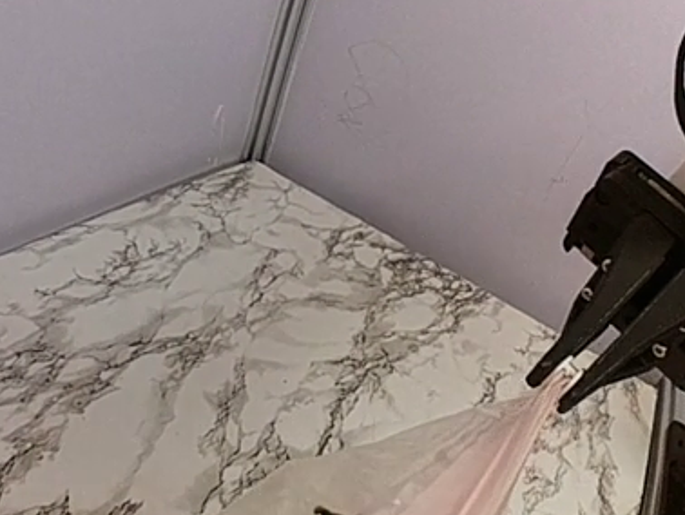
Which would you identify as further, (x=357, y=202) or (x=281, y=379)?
(x=357, y=202)

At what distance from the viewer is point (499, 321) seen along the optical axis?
78.4 cm

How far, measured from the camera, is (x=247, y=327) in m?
0.637

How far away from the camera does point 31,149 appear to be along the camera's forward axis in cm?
59.4

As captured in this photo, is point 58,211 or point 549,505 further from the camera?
point 58,211

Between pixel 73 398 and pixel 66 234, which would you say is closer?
pixel 73 398

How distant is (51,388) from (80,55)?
347 millimetres

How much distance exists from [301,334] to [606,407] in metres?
0.385

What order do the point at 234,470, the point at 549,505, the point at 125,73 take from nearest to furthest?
the point at 234,470, the point at 549,505, the point at 125,73

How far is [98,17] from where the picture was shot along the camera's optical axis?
1.911 feet

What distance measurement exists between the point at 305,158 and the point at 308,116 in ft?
0.223

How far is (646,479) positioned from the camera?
1.975 ft

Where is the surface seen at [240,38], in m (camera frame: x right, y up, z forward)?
(-0.145, 0.306, 0.816)

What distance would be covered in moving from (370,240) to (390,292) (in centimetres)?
11.8

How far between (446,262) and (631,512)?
45.6 cm

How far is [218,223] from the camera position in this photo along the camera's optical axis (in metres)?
0.781

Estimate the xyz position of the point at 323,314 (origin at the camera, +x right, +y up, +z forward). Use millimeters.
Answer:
(-22, -65, 692)

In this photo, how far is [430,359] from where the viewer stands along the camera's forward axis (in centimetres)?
68.2

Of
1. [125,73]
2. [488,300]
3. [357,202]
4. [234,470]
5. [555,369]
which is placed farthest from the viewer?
[357,202]

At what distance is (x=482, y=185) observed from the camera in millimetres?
834

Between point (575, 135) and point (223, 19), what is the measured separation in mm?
489

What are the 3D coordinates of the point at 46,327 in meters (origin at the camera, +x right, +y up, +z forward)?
(-0.285, -0.070, 0.542)

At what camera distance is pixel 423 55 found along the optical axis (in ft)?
2.665
